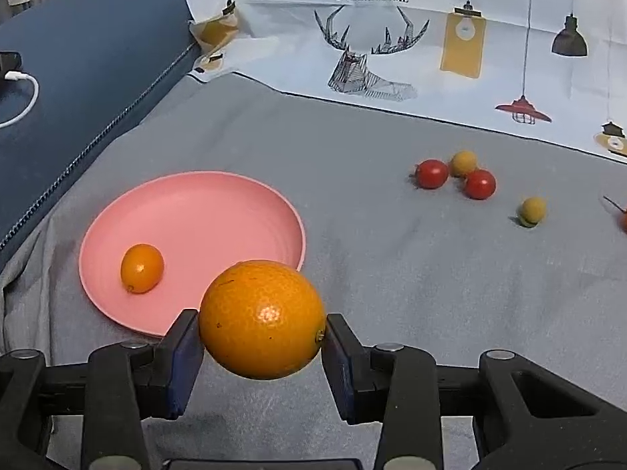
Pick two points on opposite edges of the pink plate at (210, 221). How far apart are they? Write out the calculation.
Actual size ≈ 19.8 cm
Opposite edges: (86, 292), (281, 195)
Size in pixels = √((281 − 86)² + (292 − 195)²) = 218 px
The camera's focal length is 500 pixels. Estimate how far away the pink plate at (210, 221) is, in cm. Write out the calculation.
Distance = focal length × actual size / size in pixels = 500 × 19.8 / 218 = 45.4 cm
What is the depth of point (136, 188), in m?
0.484
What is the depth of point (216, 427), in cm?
32.6
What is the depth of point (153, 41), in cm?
63.7
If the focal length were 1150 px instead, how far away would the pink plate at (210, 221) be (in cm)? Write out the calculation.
Distance = focal length × actual size / size in pixels = 1150 × 19.8 / 218 = 104.4 cm
